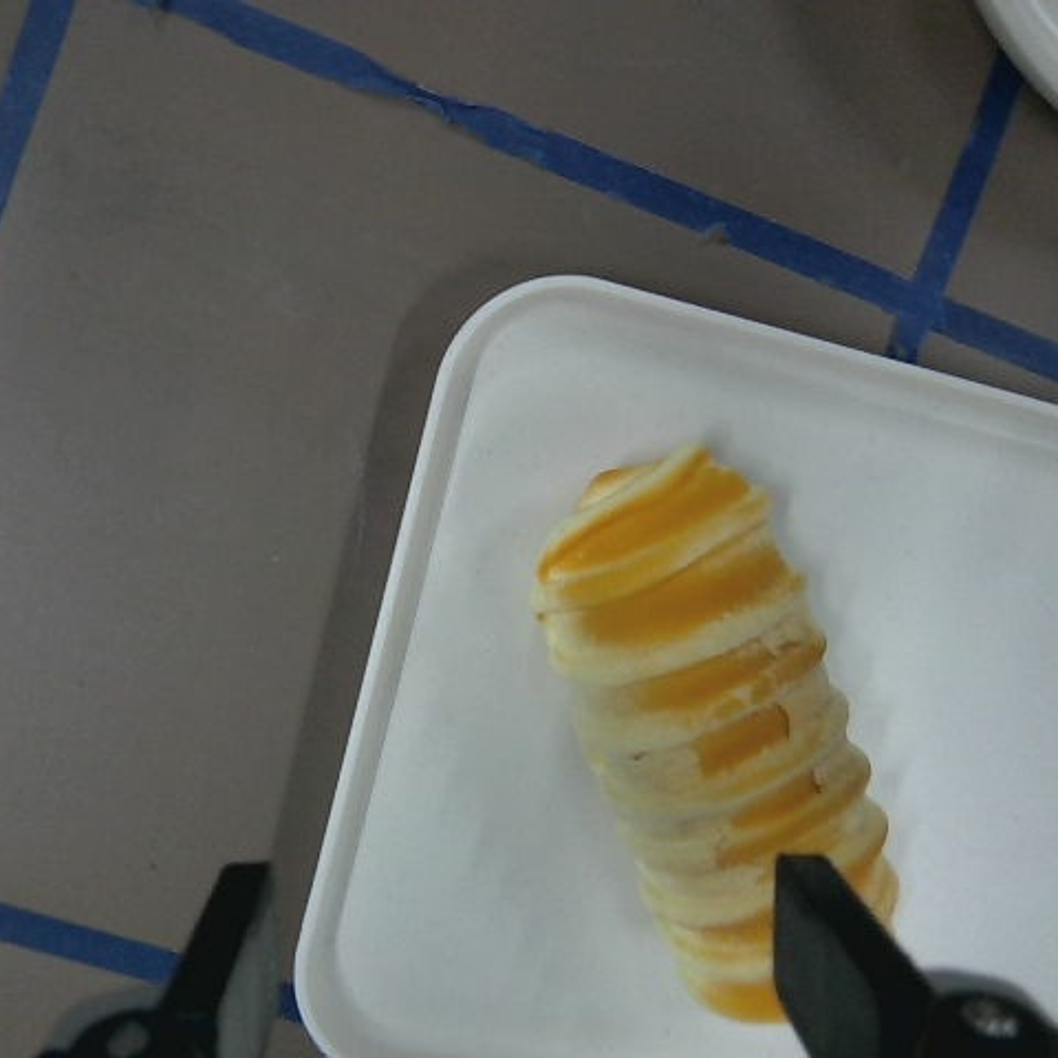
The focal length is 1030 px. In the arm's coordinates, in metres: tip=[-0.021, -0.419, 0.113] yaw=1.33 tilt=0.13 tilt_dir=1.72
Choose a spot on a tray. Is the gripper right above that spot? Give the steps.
Tray: pixel (962, 519)
Going straight down, the gripper lands at: (439, 716)
Gap right in the picture ≈ 0.149 m
Gap up in the picture ≈ 0.049 m
Picture right, in the arm's axes = (cos(yaw), sin(yaw)) = (cos(1.33), sin(1.33)) = (0.238, 0.971)
Picture up, in the arm's axes = (-sin(yaw), cos(yaw)) = (-0.971, 0.238)
Move = gap right × picture right + gap up × picture up = 0.149 × (0.238, 0.971) + 0.049 × (-0.971, 0.238) = (-0.012, 0.156) m
Target = tip + move = (-0.021, -0.419) + (-0.012, 0.156) = (-0.033, -0.263) m
Length of the move = √((-0.012)² + 0.156²) = 0.156 m
Lined up (within 0.02 m)? 0.156 ≥ 0.02, so no
